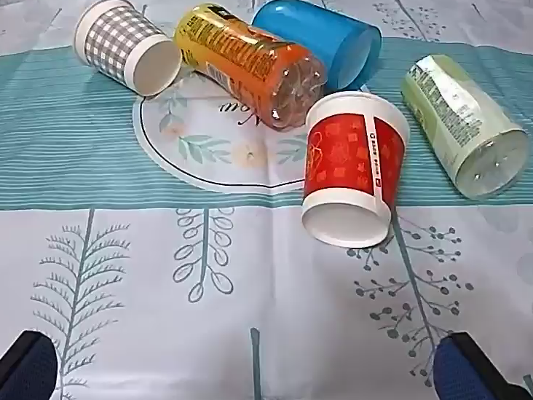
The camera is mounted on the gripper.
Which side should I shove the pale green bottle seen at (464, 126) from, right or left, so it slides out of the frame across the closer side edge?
left
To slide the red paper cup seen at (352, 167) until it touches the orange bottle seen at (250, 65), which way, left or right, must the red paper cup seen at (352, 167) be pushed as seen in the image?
left
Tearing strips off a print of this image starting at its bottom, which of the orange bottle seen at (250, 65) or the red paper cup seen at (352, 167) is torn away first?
the red paper cup
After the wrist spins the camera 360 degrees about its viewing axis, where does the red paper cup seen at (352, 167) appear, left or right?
right
